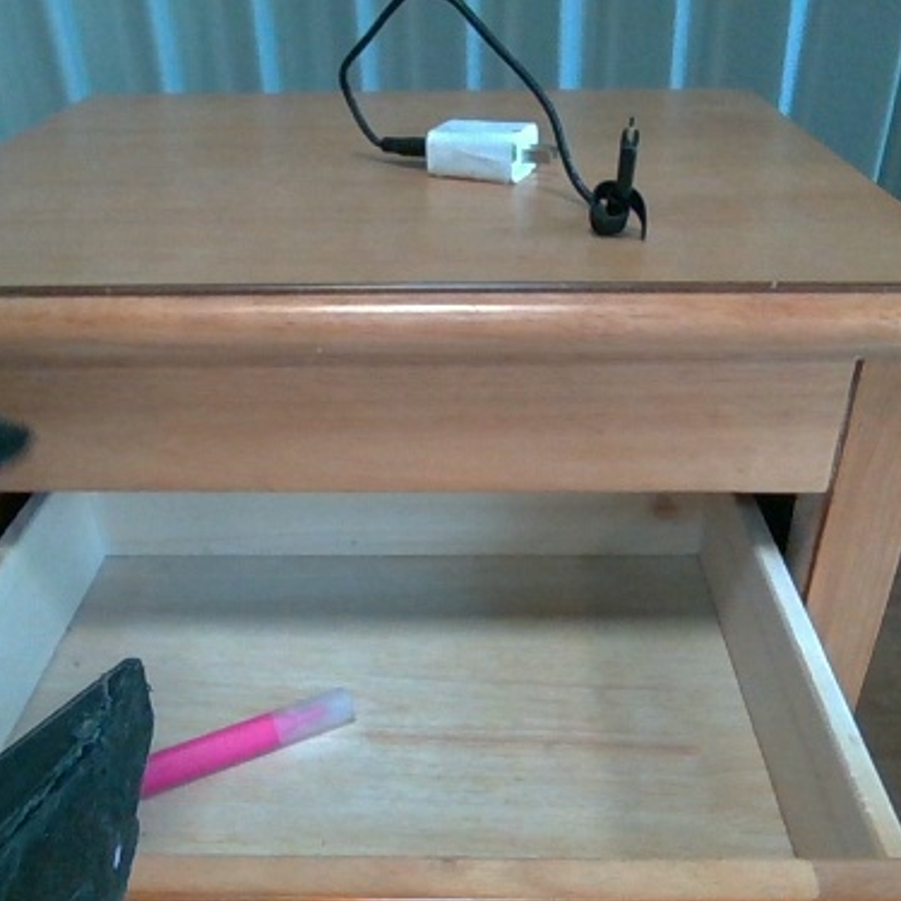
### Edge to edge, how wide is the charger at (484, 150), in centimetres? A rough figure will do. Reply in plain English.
Side to side, the width of the charger at (484, 150) is about 3 cm.

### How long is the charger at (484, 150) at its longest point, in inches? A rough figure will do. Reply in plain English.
The length of the charger at (484, 150) is about 2 in.

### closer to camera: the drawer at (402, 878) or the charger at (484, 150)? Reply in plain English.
In the depth comparison of the drawer at (402, 878) and the charger at (484, 150), the closer one is the drawer.

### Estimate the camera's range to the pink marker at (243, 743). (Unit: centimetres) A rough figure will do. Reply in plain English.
From where the picture was taken, the pink marker at (243, 743) is about 42 cm away.

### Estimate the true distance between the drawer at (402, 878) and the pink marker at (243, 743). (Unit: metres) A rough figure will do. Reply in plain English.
From the drawer at (402, 878) to the pink marker at (243, 743) it is 0.19 m.

